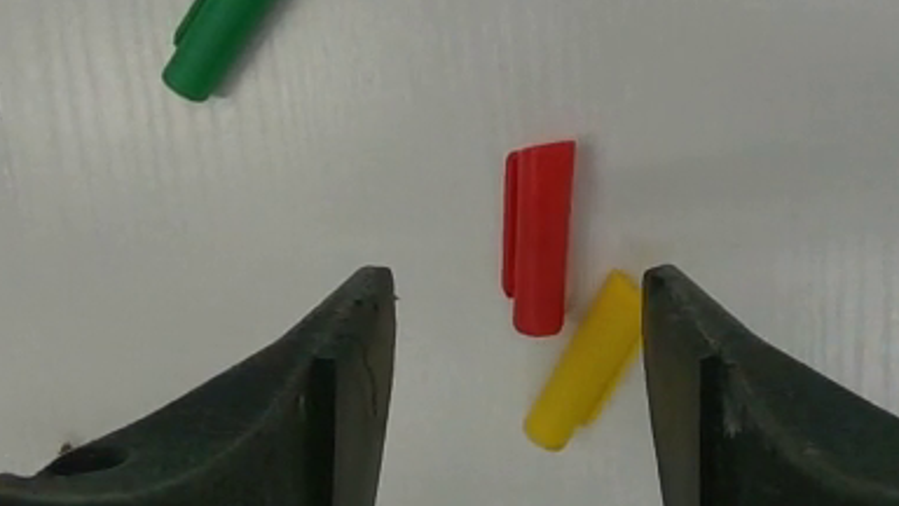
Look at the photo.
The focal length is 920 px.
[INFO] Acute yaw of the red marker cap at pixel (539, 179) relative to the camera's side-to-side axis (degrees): 88
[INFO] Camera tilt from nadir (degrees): 18
